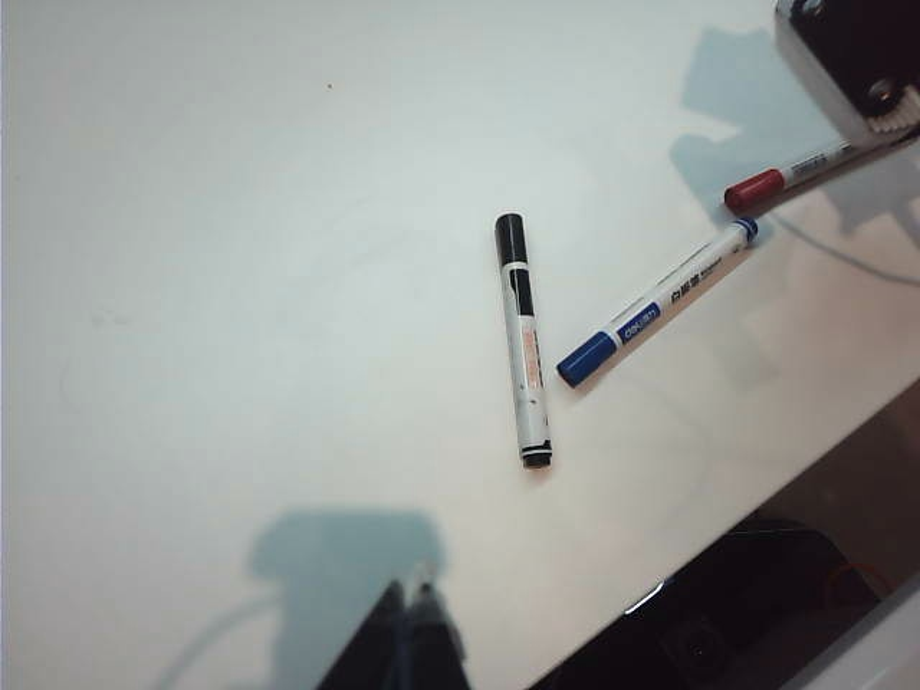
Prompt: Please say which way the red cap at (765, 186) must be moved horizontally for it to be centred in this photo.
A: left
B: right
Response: A

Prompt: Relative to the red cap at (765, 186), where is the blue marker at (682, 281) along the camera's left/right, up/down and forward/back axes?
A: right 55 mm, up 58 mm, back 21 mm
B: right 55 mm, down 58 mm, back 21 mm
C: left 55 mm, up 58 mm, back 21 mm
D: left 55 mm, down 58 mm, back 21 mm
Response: D

